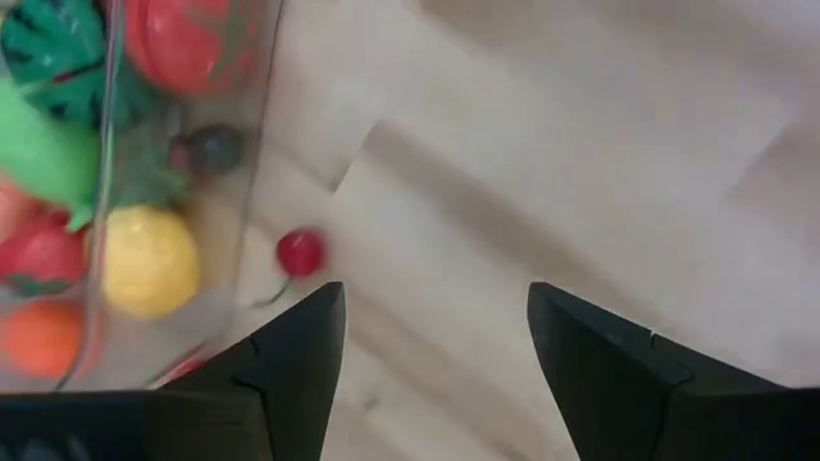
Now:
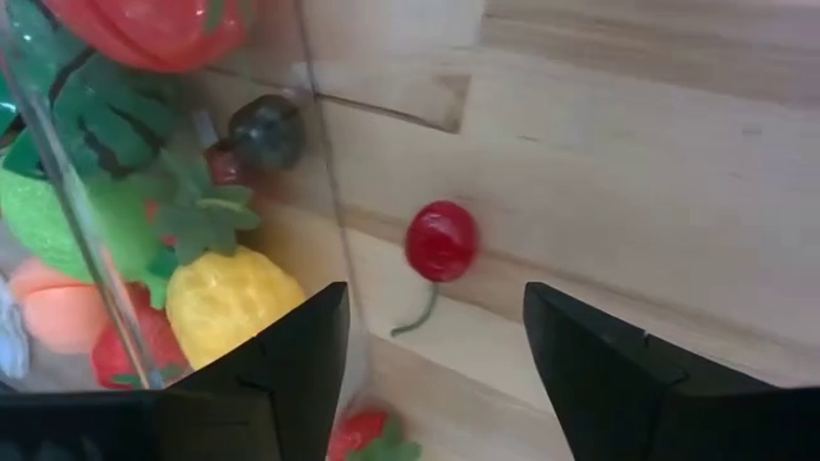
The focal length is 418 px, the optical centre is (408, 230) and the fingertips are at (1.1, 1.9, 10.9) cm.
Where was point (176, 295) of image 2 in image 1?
[109, 227]
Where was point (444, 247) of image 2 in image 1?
[300, 257]
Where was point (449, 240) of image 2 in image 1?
[304, 251]
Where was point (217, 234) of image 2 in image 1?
[154, 195]
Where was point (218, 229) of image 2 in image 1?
[157, 192]
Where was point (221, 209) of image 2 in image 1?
[164, 180]
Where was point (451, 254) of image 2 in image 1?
[304, 262]
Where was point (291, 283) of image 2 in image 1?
[194, 247]
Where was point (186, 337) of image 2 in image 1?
[108, 260]
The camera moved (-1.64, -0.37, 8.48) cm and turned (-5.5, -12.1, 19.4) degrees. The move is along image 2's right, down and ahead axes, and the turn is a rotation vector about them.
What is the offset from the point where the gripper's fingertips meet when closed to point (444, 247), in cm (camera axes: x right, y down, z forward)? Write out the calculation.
Same point in image 1: (300, 257)
Lens distortion: small
With the camera's turn undone = (300, 257) rotated by (5.5, 12.1, -19.4) degrees = (397, 236)
Disparity in x = 397 - 444 = -47 px
Pixels from centre = 397 - 408 = -11 px
Depth = (focal length * move right - pixels from centre * move ahead) / disparity = (418 * (-1.64) - (-11) * 8.48) / (-47) = (-685.52 - (-93.28)) / (-47) = -592.24 / (-47) = 12.6 cm
Right of the camera = (x - centre x) * depth / focal length = (444 - 408) * 12.6 / 418 = 1.1 cm
Down from the camera = (y - centre y) * depth / focal length = (247 - 230) * 12.6 / 418 = 0.5 cm
Offset = (right, down, depth) - fingertips = (1.1, 0.5, 12.6) - (1.1, 1.9, 10.9) = (0.0, -1.4, 1.7) cm
If I closed now, would that point be between the fingertips? no
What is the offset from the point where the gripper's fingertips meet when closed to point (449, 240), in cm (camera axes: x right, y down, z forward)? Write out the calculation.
Same point in image 1: (304, 251)
Lens distortion: small
With the camera's turn undone = (304, 251) rotated by (5.5, 12.1, -19.4) degrees = (399, 229)
Disparity in x = 399 - 449 = -50 px
Pixels from centre = 399 - 408 = -9 px
Depth = (focal length * move right - pixels from centre * move ahead) / disparity = (418 * (-1.64) - (-9) * 8.48) / (-50) = (-685.52 - (-76.32)) / (-50) = -609.2 / (-50) = 12.2 cm
Right of the camera = (x - centre x) * depth / focal length = (449 - 408) * 12.2 / 418 = 1.2 cm
Down from the camera = (y - centre y) * depth / focal length = (240 - 230) * 12.2 / 418 = 0.3 cm
Offset = (right, down, depth) - fingertips = (1.2, 0.3, 12.2) - (1.1, 1.9, 10.9) = (0.1, -1.6, 1.3) cm
If I closed now, would that point be between the fingertips? no
